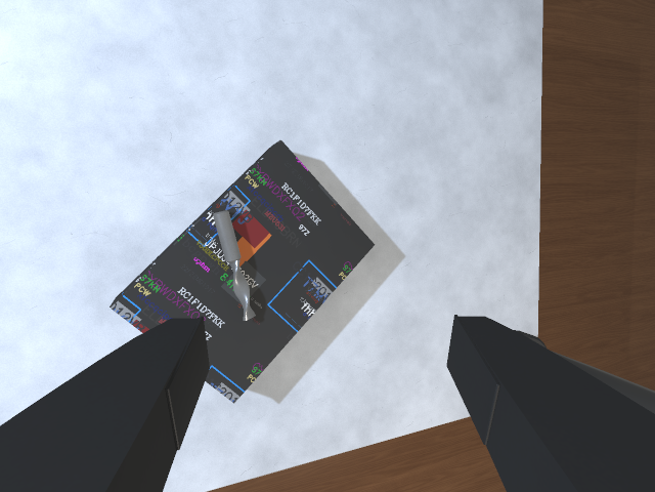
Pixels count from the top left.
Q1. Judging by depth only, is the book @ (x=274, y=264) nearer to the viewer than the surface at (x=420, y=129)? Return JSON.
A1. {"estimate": true}

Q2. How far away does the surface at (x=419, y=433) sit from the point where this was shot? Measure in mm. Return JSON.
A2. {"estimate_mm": 1266}

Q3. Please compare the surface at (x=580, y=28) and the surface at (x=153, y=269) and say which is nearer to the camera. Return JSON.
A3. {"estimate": "surface at (x=153, y=269)"}

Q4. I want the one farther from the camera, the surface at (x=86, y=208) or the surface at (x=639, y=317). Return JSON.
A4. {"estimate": "surface at (x=639, y=317)"}

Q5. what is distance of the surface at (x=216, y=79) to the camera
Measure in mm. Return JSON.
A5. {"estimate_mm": 322}

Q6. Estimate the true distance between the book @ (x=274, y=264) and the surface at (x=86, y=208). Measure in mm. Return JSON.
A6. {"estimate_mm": 147}

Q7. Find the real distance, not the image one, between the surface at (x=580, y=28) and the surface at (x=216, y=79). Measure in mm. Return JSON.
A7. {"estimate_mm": 1568}

